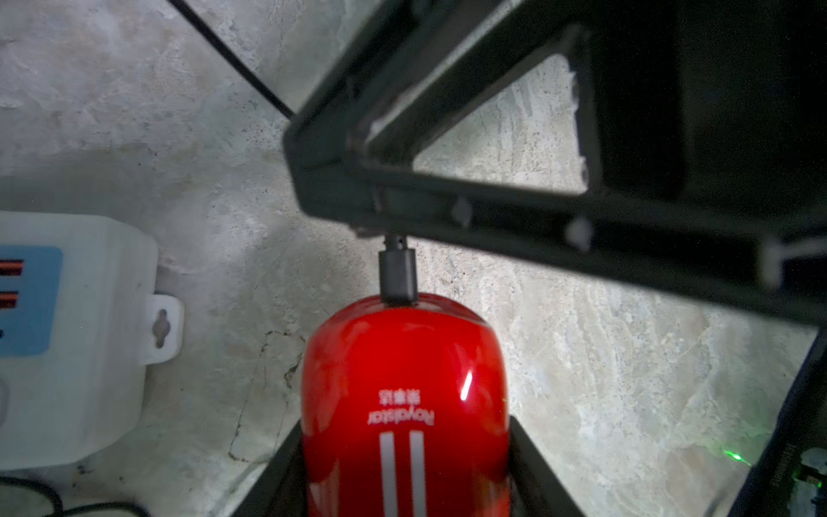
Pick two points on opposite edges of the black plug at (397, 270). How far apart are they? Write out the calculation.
Real size ≈ 1.0 cm
Edges: (379, 271), (416, 269)
Size in the image = √((416 - 379)² + (271 - 269)²) = 37 px
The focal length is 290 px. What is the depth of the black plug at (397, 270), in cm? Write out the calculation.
Distance from the camera = focal length × real size / size in the image = 290 × 1.0 / 37 = 7.8 cm
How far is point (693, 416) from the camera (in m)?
0.187
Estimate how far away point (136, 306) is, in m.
0.112
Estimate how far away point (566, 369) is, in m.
0.172
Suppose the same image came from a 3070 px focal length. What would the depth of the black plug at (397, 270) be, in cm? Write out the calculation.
Distance from the camera = focal length × real size / size in the image = 3070 × 1.0 / 37 = 83.0 cm
